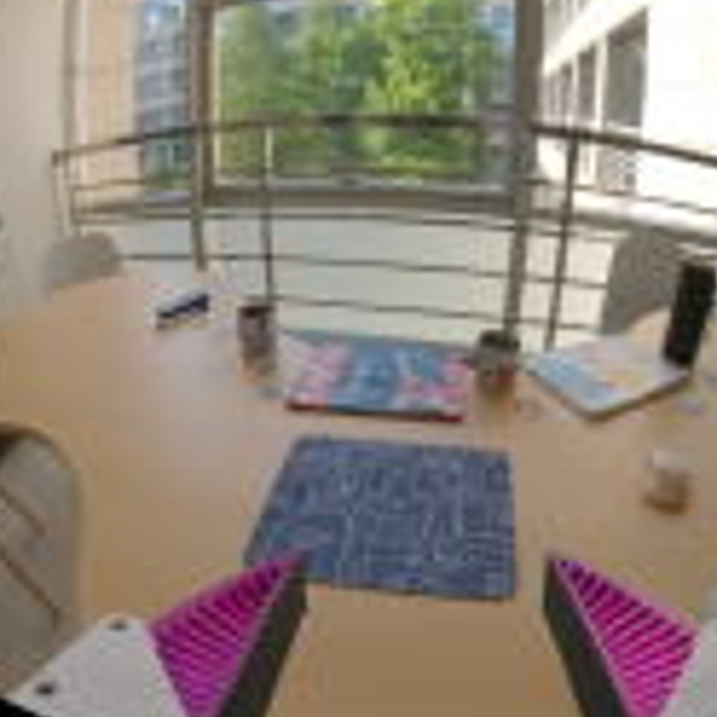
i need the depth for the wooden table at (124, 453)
70.7 cm
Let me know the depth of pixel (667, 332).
90.2 cm
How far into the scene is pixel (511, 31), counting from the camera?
168.9 cm
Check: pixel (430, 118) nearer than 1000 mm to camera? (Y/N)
N
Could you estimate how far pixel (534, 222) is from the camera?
199.8 cm
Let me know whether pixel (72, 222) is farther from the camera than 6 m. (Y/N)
N
